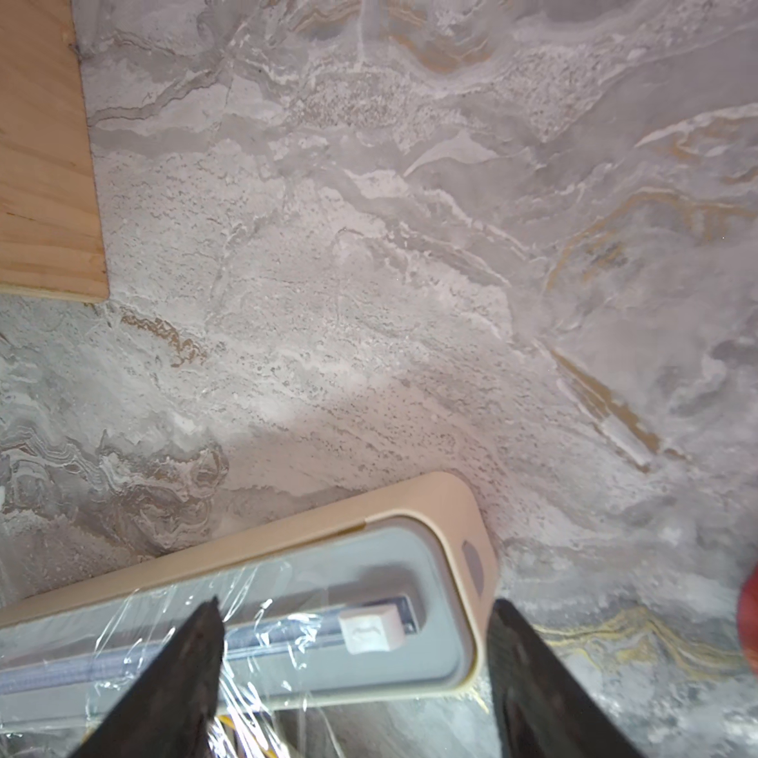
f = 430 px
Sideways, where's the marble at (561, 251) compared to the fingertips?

Right by 80 mm.

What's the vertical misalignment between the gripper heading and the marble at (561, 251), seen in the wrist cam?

Up by 54 mm.

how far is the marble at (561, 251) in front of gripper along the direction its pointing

109 mm.

